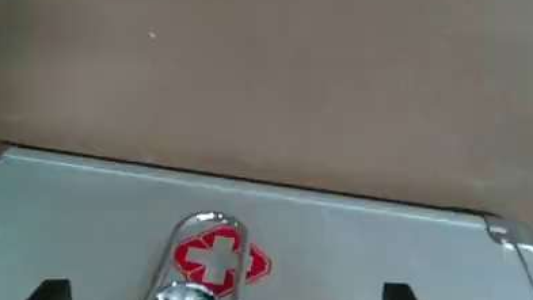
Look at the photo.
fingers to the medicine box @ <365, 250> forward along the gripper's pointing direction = 1.5 inches.
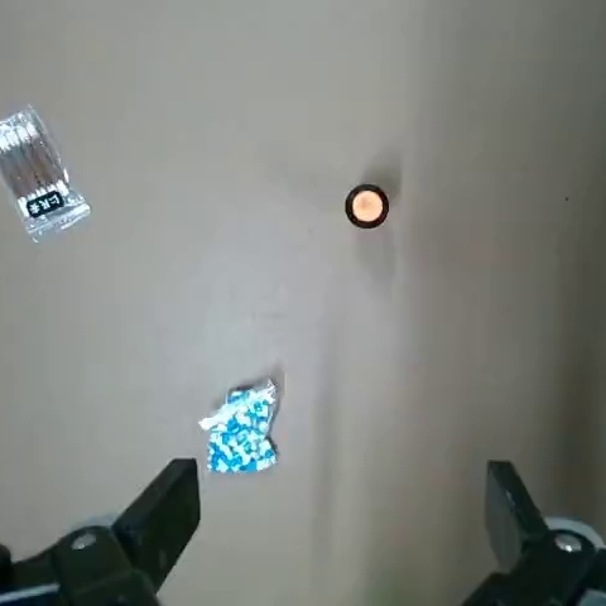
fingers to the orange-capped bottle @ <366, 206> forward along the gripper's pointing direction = 13.4 inches.
